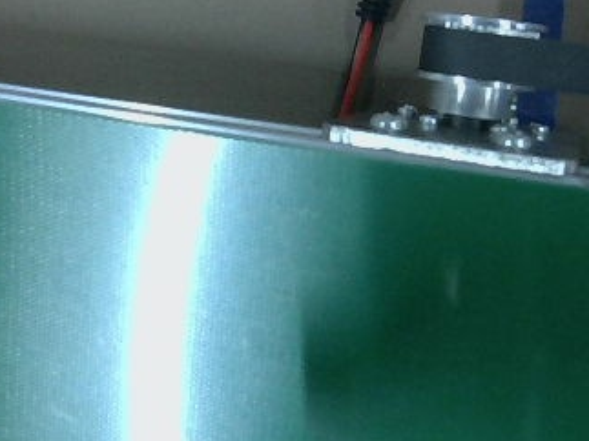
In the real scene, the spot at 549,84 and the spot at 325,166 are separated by 2 in, point to point.
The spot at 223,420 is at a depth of 7 in.
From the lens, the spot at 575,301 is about 6 in away.
